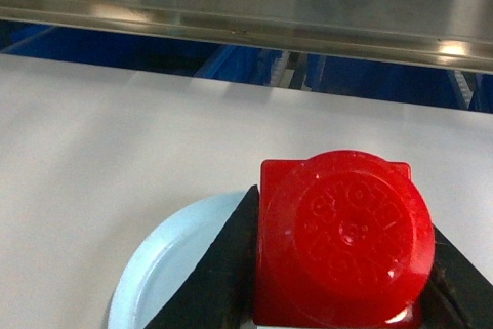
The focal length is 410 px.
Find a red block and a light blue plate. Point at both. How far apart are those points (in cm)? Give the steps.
Red block: at (346, 240), depth ≈ 6.7 cm
Light blue plate: at (169, 253), depth ≈ 33.4 cm
Offset across the image ≈ 14.4 cm
Depth offset = 33.4 - 6.7 = 26.7 cm
Distance = √(offset across the image² + depth offset²) = √(14.4² + 26.7²) = 30.3 cm
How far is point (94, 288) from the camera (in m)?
0.317
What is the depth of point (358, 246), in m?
0.066
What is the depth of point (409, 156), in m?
0.431
